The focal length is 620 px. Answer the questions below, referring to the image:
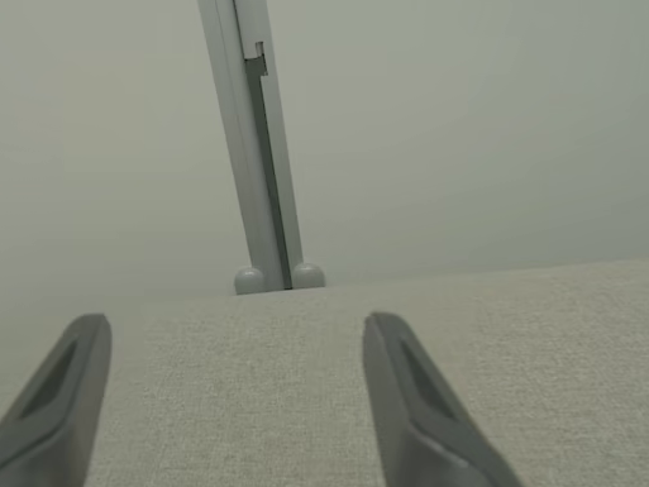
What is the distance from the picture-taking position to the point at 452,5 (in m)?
0.647

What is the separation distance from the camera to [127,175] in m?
0.723

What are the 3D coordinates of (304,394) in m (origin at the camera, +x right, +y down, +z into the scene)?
(-0.010, 0.075, 0.310)

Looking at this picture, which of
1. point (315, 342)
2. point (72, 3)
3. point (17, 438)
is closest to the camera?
point (17, 438)

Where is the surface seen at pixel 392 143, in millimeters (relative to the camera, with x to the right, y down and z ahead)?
(71, -107, 703)

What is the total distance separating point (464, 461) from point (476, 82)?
63.9cm

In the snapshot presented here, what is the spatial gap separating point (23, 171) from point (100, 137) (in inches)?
4.43

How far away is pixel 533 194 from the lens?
0.719m

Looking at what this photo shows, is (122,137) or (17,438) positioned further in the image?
(122,137)

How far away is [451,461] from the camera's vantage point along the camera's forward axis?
7.9 cm

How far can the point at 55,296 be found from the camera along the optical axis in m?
0.786

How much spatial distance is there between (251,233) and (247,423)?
477 mm

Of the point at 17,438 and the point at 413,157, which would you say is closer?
the point at 17,438

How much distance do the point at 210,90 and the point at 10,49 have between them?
0.758 ft

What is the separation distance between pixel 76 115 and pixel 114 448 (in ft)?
1.698

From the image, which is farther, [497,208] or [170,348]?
[497,208]

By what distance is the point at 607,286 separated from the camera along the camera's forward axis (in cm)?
40.2

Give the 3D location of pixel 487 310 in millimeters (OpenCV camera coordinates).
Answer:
(93, 39, 382)

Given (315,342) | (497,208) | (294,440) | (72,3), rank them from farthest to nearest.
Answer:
(497,208), (72,3), (315,342), (294,440)

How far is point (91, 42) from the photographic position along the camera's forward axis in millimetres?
664

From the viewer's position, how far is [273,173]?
0.740 meters

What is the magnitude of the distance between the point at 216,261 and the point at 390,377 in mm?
687

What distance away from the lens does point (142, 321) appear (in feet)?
1.371
